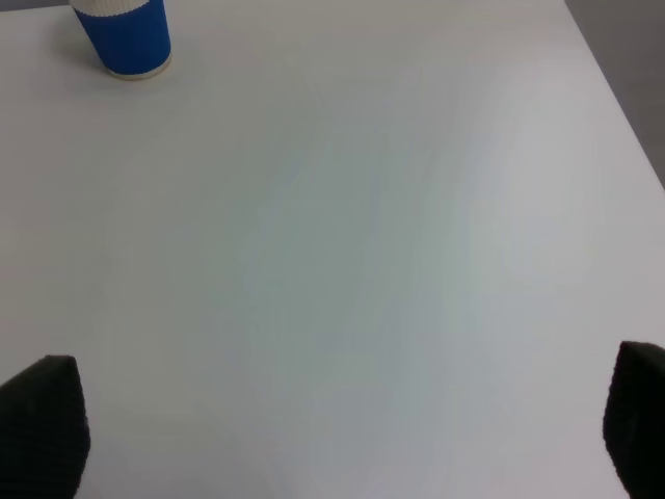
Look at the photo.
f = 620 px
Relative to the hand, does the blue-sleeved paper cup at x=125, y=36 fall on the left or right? Left.
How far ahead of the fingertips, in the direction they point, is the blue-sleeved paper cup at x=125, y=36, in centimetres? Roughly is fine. Roughly 40 centimetres.
